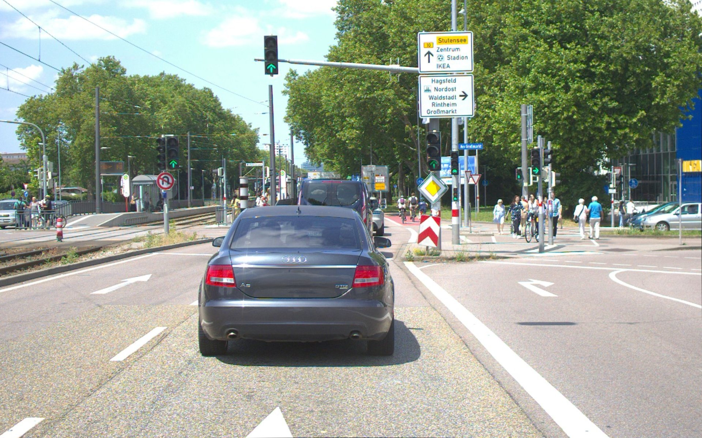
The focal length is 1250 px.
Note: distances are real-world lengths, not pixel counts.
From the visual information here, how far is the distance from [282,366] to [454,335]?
3.13 metres

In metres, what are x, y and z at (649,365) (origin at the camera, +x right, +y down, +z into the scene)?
(2.73, 1.36, 11.35)

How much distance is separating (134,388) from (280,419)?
5.94ft

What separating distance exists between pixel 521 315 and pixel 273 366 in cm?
572

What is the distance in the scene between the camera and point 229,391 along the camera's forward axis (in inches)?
387

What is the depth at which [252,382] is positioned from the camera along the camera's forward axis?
10255mm

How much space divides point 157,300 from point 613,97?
60.7m

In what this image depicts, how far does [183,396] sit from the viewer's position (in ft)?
31.4

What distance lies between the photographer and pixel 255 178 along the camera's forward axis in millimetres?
62086

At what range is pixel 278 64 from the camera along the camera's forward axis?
35870mm

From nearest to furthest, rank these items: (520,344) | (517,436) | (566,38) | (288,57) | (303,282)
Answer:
(517,436)
(303,282)
(520,344)
(288,57)
(566,38)

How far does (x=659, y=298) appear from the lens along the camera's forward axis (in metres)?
19.4

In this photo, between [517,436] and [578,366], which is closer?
[517,436]

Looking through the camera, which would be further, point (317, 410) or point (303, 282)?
point (303, 282)

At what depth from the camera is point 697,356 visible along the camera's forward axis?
478 inches

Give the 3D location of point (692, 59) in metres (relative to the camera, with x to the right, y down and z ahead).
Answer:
(20.50, -9.20, 74.63)

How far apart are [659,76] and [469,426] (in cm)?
6955

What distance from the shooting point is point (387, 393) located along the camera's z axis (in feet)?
32.7

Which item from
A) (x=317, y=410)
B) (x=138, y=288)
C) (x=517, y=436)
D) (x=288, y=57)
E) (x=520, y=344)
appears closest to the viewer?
(x=517, y=436)

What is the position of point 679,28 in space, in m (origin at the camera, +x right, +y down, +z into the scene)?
(20.32, -11.38, 76.89)

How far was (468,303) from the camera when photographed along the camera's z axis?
1787cm

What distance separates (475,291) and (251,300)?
10167mm

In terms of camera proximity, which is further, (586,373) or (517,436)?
(586,373)
